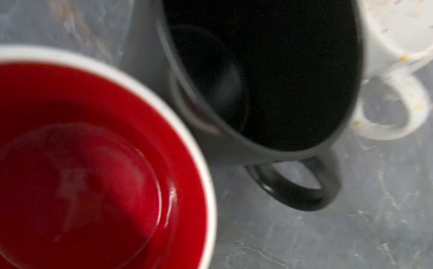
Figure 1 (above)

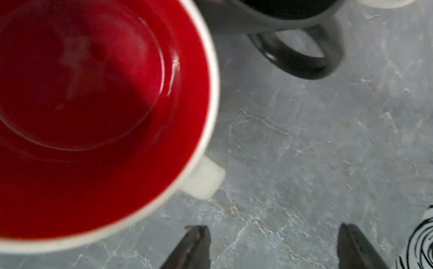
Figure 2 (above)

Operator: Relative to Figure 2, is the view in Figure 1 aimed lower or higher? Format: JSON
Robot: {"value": "higher"}
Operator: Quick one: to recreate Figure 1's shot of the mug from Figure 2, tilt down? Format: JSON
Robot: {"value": "no"}
